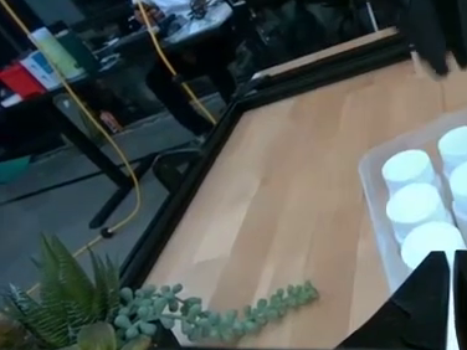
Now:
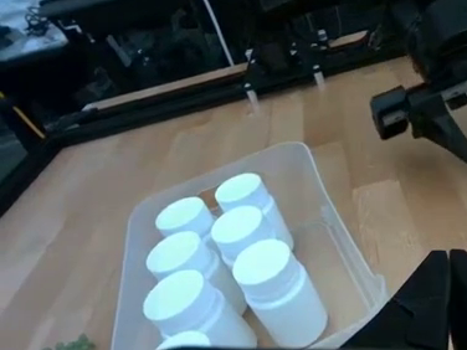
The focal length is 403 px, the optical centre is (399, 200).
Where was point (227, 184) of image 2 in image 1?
[449, 136]
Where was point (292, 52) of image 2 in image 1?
[456, 8]
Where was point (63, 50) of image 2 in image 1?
[219, 29]
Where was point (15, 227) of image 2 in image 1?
[221, 181]
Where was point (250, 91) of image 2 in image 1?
[413, 51]
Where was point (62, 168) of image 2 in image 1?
[247, 129]
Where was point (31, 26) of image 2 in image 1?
[193, 11]
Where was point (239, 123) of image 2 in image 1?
[406, 84]
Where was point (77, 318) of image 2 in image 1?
[295, 264]
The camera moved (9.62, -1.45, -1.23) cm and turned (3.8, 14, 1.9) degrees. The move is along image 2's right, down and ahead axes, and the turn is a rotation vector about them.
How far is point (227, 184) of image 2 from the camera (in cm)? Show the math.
Match in image 1: (449, 136)
Lens distortion: small
Corrected for the turn = (449, 136) rotated by (-3.8, -14, -1.9) degrees = (348, 163)
Parallax in x = 348 - 227 = 121 px
Pixels from centre = 348 - 399 = -51 px
Depth = (focal length * move right - pixels from centre * move ahead) / parallax = (403 * 9.62 - (-51) * (-1.23)) / 121 = (3876.86 - 62.73) / 121 = 3814.13 / 121 = 31.5 cm
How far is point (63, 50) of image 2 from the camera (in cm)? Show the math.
Match in image 1: (219, 29)
Lens distortion: too large to triangulate
Depth ≈ 152.9 cm
